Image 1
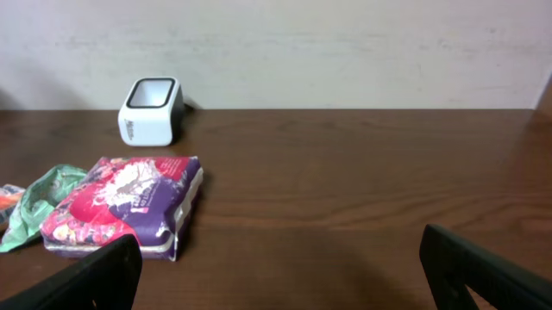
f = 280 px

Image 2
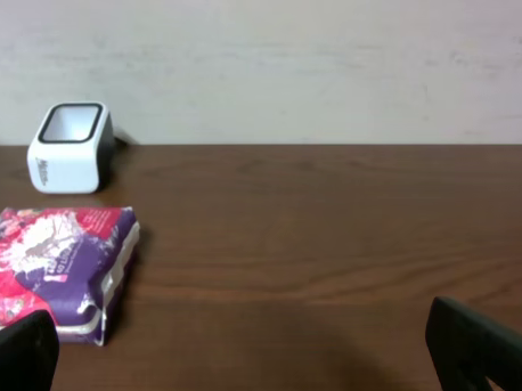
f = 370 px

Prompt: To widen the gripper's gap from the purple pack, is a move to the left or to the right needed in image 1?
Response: right

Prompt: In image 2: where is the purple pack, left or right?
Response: left

